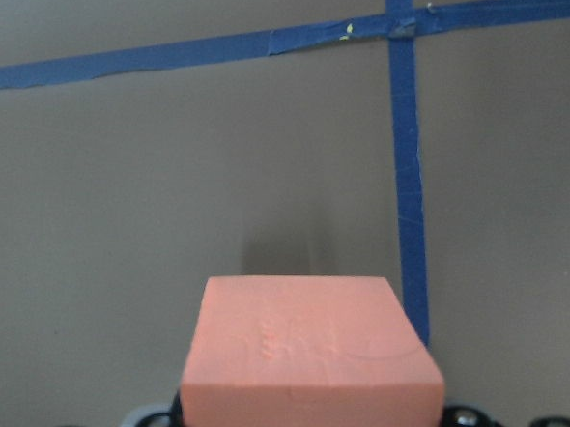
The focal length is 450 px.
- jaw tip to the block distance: 1.9 inches.
